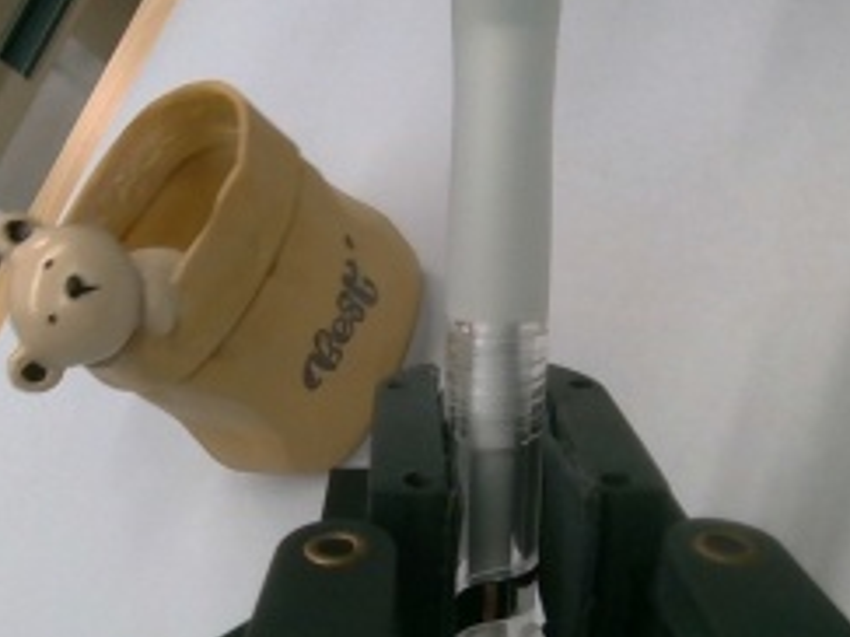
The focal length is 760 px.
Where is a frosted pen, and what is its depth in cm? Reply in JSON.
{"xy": [501, 334], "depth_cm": 8.7}
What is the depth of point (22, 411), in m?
0.337
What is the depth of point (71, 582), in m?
0.271
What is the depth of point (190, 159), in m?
0.211
